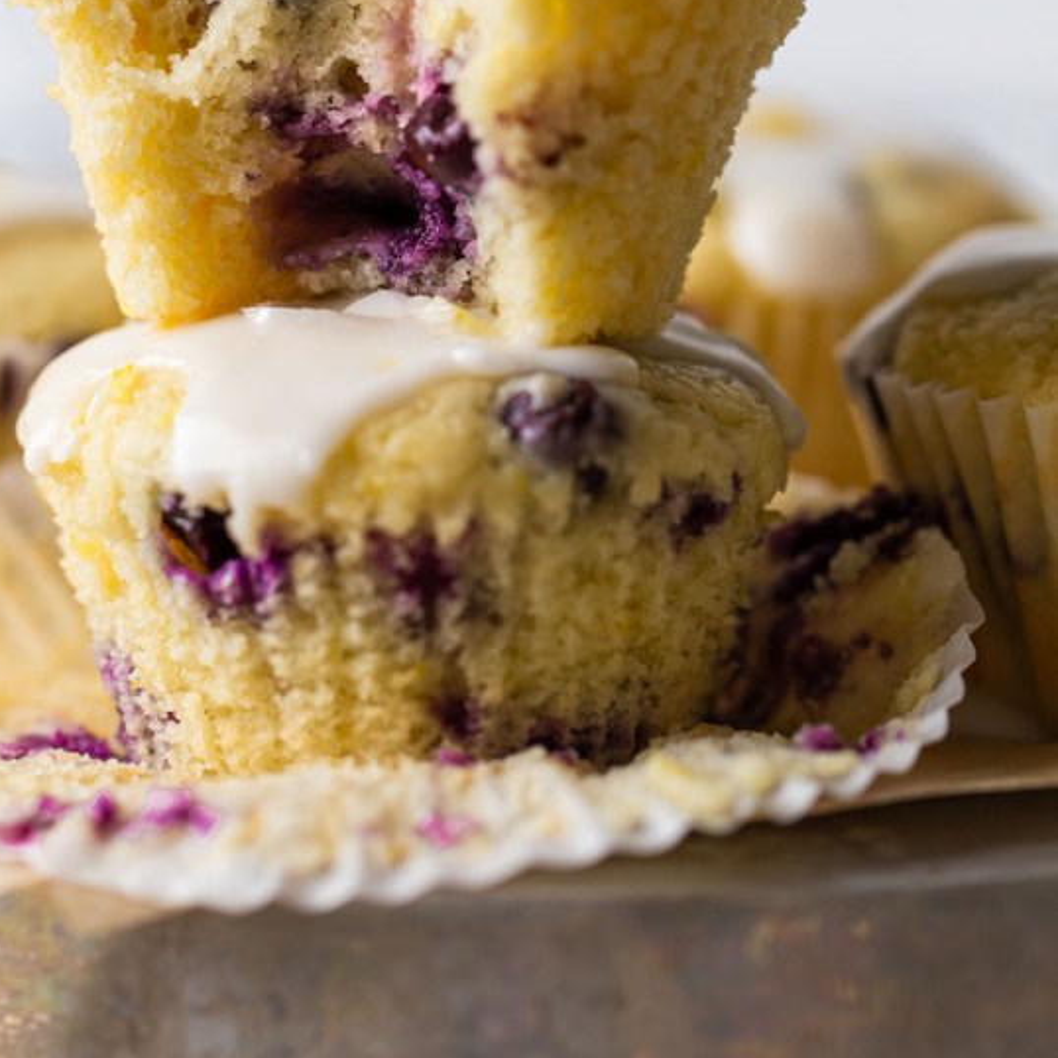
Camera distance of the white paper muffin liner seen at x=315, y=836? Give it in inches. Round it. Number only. 11
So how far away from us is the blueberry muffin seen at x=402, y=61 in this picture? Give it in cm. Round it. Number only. 31
